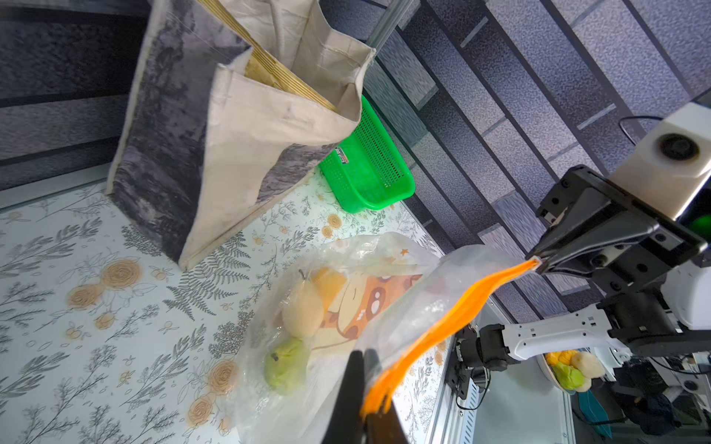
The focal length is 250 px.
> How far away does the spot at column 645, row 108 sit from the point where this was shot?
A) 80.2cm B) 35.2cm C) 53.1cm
C
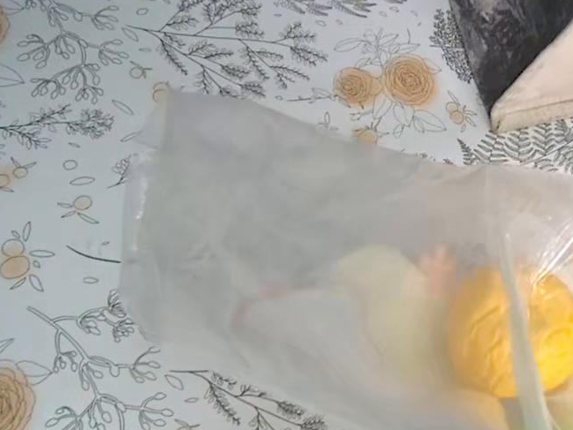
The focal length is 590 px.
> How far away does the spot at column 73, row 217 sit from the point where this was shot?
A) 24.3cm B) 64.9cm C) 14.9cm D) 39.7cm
D
